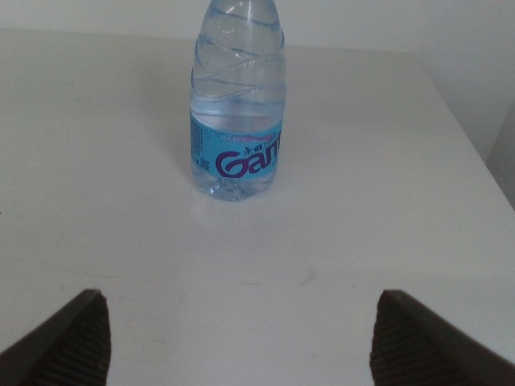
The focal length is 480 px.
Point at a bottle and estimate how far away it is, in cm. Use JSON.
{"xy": [238, 65], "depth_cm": 29.6}
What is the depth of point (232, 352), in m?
0.259
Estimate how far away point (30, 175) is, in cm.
37.5
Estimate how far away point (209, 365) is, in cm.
25.3
